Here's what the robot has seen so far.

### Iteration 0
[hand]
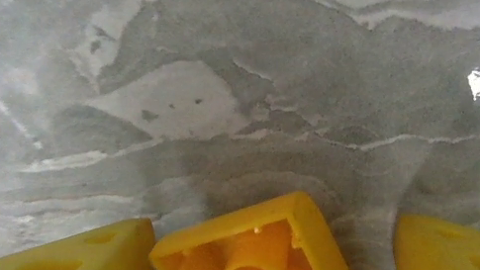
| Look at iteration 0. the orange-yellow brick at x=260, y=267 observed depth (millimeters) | 76 |

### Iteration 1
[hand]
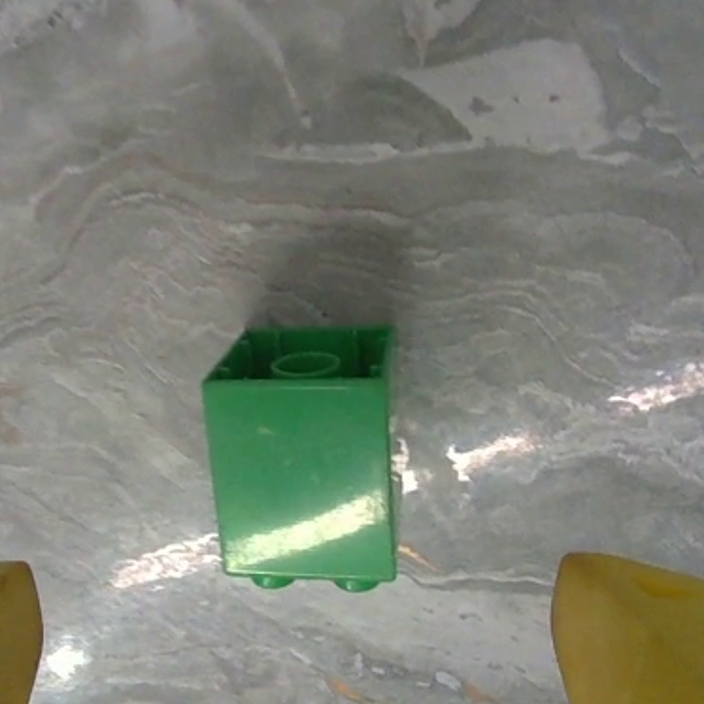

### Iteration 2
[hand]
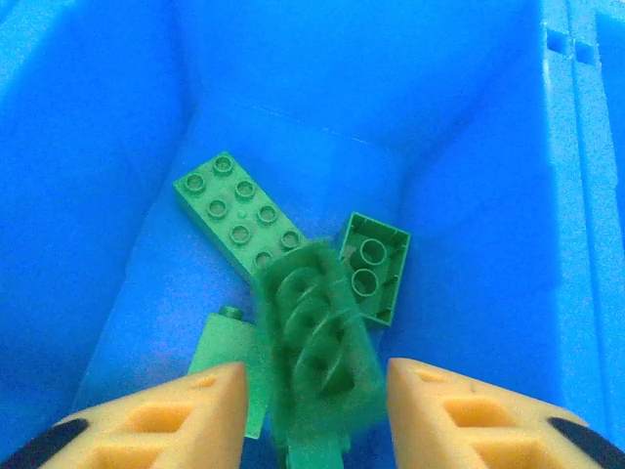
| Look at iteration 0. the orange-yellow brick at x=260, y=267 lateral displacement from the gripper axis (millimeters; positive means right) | -3 |

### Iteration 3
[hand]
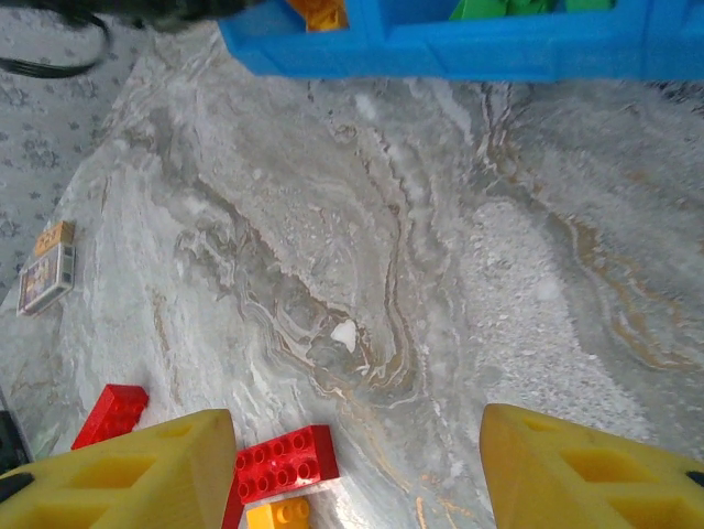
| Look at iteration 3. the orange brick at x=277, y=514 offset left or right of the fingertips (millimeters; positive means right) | -44 |
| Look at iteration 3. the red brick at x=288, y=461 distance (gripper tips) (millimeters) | 190 |
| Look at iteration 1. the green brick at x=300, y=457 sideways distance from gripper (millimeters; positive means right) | 1 |
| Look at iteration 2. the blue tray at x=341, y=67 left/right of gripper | right |
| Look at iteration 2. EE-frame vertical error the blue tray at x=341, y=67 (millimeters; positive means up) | 67 |
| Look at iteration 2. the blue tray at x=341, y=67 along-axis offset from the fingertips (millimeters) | 130 |
